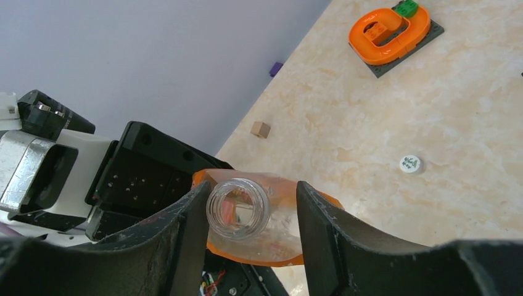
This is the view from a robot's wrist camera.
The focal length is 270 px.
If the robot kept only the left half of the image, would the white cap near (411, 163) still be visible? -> no
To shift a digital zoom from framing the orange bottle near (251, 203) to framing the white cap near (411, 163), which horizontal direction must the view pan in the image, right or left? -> right
